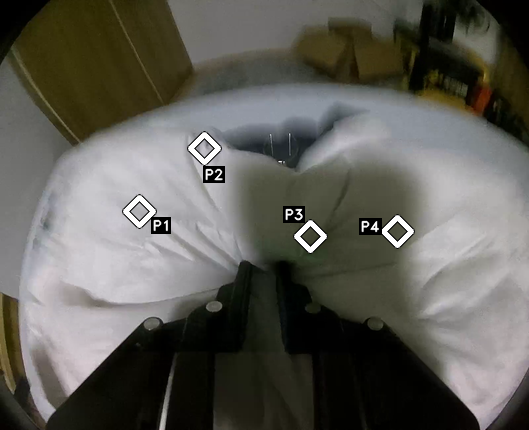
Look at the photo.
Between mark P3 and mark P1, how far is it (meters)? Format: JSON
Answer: {"value_m": 0.135}
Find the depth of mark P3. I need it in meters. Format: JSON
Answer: {"value_m": 0.125}
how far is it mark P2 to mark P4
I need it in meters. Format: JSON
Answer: {"value_m": 0.151}
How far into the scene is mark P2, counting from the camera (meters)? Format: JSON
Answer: {"value_m": 0.139}
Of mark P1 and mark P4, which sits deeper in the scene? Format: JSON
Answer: {"value": "mark P1"}
